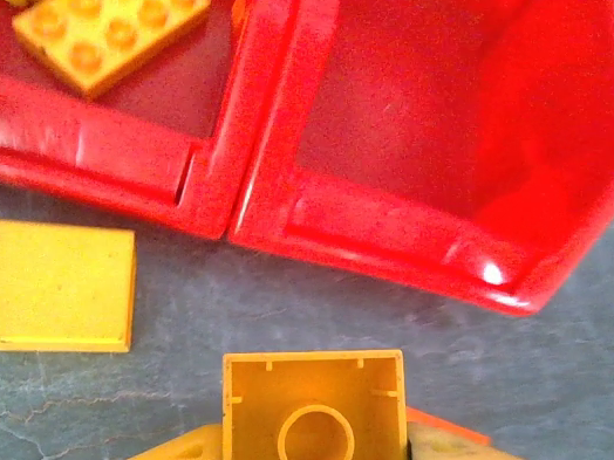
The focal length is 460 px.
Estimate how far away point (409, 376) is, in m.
0.186
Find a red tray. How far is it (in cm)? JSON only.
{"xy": [448, 145], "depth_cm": 21.9}
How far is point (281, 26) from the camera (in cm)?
10.9
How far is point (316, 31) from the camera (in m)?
0.111
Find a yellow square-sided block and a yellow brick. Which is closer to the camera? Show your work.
Yellow square-sided block: pixel (315, 441), depth ≈ 8.7 cm
Yellow brick: pixel (91, 40), depth ≈ 15.9 cm
Compare the depths: 8.7 < 15.9
Closer to the camera: yellow square-sided block
